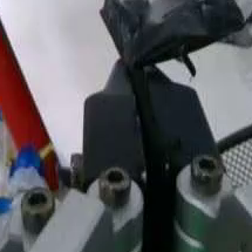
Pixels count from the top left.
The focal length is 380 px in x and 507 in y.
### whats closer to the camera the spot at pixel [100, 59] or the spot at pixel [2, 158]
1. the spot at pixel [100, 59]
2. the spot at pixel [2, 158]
1

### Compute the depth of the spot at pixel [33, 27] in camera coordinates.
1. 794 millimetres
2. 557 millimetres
1

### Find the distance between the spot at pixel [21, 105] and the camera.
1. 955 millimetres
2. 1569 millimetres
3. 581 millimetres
1

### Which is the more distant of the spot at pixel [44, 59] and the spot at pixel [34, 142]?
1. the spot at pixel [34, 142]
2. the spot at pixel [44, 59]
1

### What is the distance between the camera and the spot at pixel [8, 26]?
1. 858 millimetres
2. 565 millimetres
1

